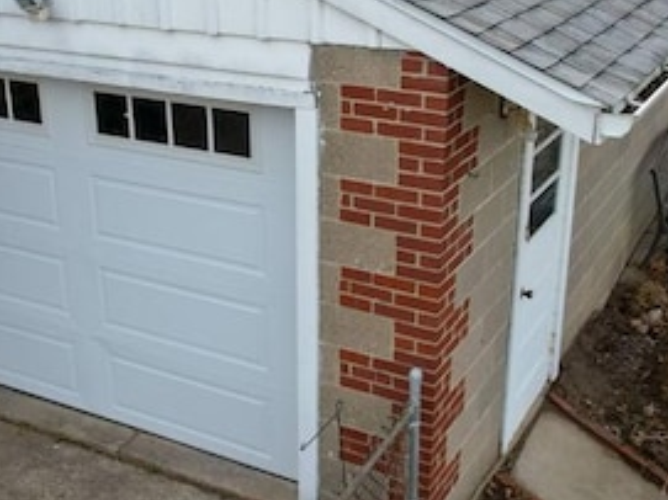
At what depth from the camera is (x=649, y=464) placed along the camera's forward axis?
680 cm

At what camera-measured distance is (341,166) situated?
5.03m

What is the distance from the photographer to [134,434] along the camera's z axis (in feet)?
21.5

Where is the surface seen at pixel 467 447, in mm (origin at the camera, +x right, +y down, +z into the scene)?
(698, 1051, 5884)

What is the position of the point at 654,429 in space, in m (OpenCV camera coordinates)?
(2.05, 1.16, 7.26)

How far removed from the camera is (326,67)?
4.86 m

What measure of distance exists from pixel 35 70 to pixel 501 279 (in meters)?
2.73

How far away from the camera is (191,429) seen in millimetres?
6378

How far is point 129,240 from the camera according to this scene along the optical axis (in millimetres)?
6088

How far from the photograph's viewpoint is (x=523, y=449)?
6727 mm

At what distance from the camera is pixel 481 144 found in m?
5.25

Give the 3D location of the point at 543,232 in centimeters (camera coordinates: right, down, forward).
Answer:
(124, -10, 664)

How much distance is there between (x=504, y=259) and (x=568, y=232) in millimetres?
1319

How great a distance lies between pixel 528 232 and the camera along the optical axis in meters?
6.28

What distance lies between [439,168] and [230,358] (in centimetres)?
188

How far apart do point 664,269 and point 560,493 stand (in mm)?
3533

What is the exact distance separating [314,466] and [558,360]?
2.44m

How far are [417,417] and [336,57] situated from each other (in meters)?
1.67
